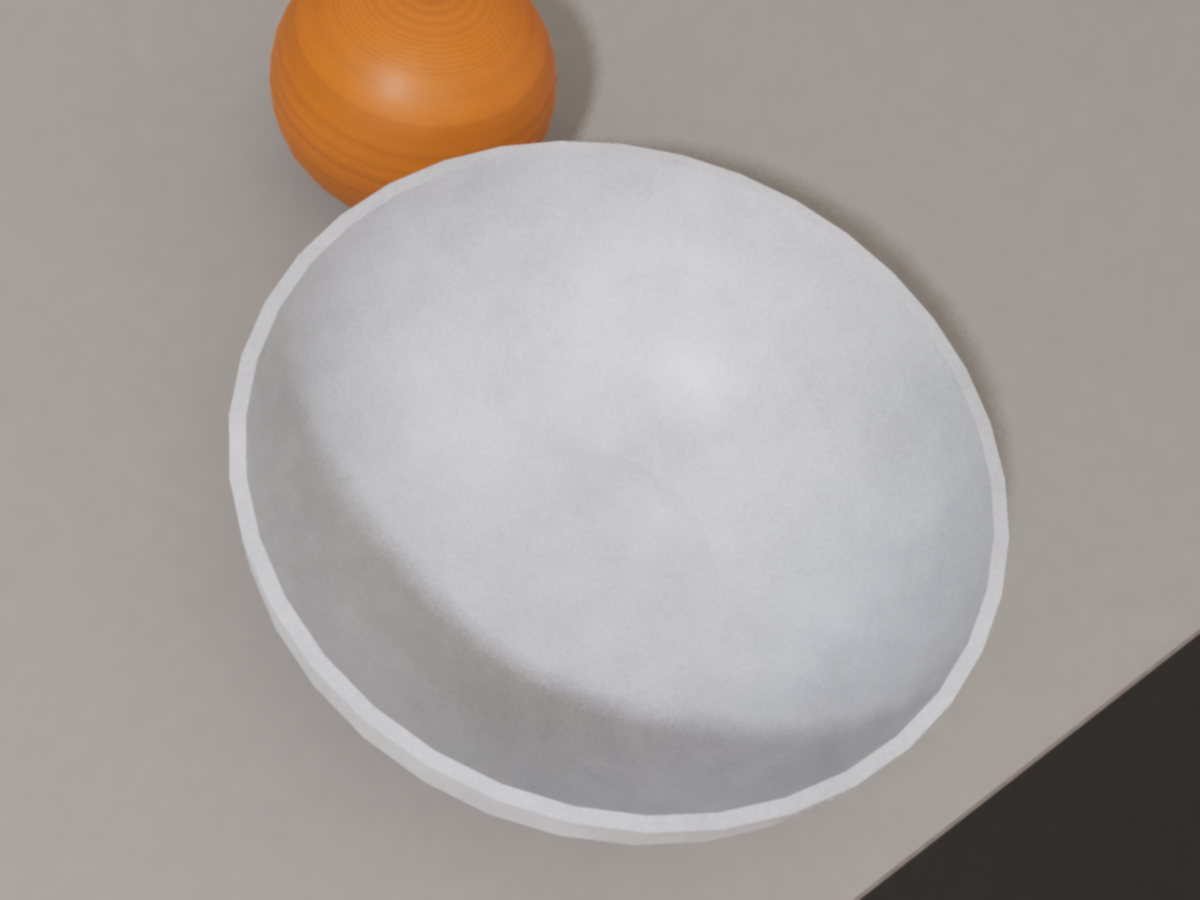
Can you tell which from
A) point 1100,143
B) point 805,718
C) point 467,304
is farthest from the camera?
point 1100,143

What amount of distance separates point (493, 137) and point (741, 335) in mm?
70

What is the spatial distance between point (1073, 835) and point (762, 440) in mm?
1000

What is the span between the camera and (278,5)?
44.8 cm

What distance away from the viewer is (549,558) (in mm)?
377

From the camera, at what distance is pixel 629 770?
13.72 inches

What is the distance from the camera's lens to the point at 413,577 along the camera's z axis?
1.205 feet

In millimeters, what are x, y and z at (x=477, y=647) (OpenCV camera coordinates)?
(-25, 41, 363)

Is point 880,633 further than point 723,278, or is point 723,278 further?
point 723,278

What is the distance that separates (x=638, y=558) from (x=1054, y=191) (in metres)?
0.170

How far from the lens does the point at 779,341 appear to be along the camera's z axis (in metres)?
0.391

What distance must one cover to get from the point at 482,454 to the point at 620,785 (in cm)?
8.3

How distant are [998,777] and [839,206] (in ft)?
0.505

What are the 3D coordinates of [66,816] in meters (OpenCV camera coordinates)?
(-0.101, 0.069, 0.333)

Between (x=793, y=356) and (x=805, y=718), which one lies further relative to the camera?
(x=793, y=356)

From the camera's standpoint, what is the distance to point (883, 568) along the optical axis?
0.370m

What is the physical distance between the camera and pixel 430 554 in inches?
14.62

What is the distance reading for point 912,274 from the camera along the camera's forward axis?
44.4 cm

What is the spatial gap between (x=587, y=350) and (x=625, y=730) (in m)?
0.089

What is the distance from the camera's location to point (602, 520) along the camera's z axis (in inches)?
15.14

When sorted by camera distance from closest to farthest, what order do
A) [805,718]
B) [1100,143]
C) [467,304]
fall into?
[805,718] → [467,304] → [1100,143]

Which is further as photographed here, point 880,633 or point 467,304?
point 467,304

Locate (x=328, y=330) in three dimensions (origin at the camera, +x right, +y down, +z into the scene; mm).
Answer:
(-56, -24, 359)
